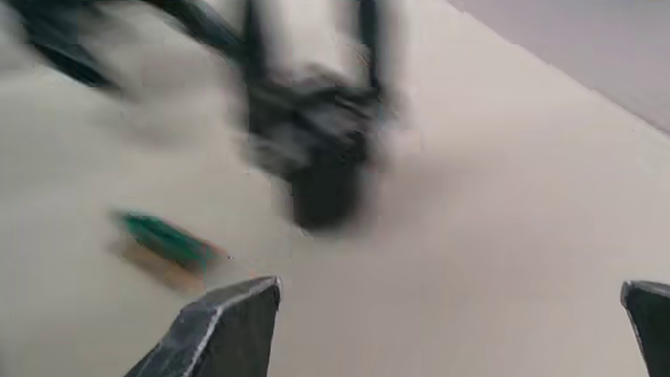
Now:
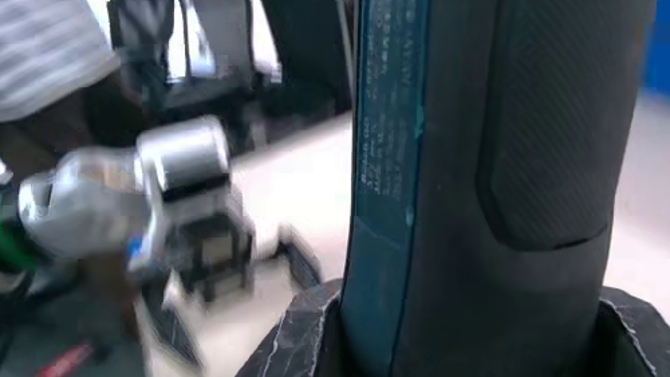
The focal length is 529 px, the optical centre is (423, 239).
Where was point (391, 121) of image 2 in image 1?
moved
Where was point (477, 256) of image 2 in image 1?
moved
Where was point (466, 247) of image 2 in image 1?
moved
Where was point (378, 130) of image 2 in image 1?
moved
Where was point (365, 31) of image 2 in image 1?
moved
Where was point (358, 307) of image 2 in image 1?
on the gripper
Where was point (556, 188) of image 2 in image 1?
moved
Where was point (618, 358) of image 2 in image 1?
on the gripper
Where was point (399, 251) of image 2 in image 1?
moved
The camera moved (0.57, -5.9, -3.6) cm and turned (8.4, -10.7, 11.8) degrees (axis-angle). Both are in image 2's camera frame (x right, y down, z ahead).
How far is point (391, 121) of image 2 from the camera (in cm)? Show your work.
In image 1: it moved, so can't triangulate
Depth by eye ≈ 6.0 cm
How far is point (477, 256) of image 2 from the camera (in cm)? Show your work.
In image 1: it moved, so can't triangulate
Depth by eye ≈ 6.1 cm
